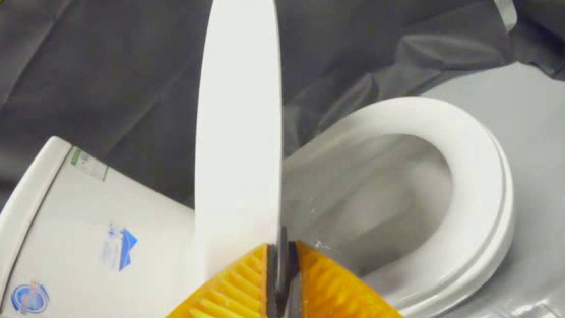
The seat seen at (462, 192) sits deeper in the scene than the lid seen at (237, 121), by seventeen centimetres.
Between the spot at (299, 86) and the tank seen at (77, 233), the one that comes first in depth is the tank seen at (77, 233).
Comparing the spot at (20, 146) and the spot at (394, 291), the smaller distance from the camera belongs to the spot at (394, 291).
